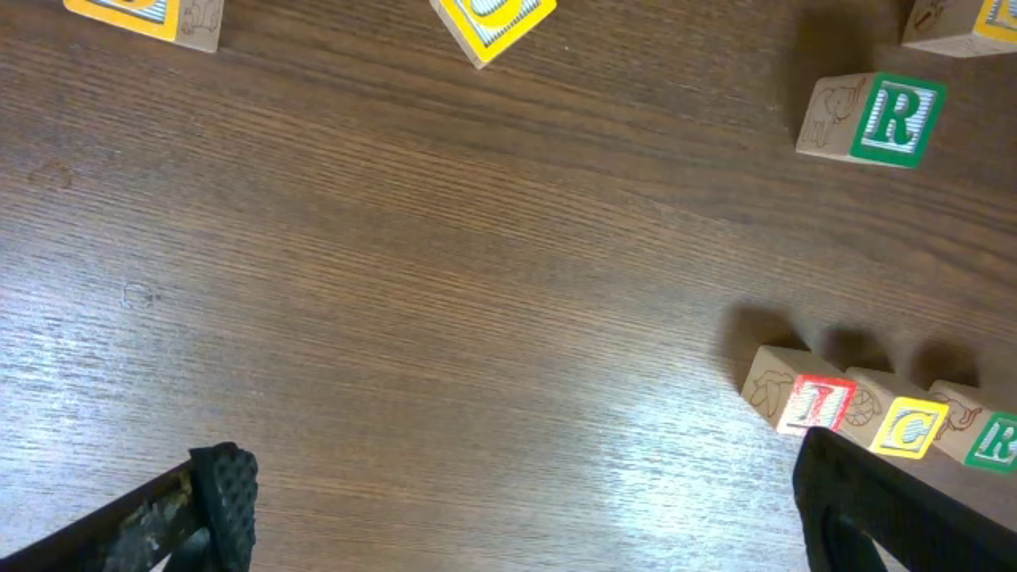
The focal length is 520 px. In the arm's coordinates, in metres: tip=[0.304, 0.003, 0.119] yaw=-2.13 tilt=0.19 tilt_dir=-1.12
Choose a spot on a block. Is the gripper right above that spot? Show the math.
Block: pixel (874, 110)
Spot straight below the gripper: (476, 277)
Gap right in the image ≈ 0.144 m
Gap up in the image ≈ 0.070 m
Image right, in the arm's axes = (cos(yaw), sin(yaw)) = (cos(-2.13), sin(-2.13)) = (-0.531, -0.848)
Image up, in the arm's axes = (-sin(yaw), cos(yaw)) = (0.848, -0.531)
Move = gap right × image right + gap up × image up = 0.144 × (-0.531, -0.848) + 0.070 × (0.848, -0.531) = (-0.017, -0.159) m
Goal = tip + move = (0.304, 0.003) + (-0.017, -0.159) = (0.287, -0.156) m
Distance to move = √((-0.017)² + (-0.159)²) = 0.160 m
Lined up (within 0.02 m)? 0.160 ≥ 0.02, so no
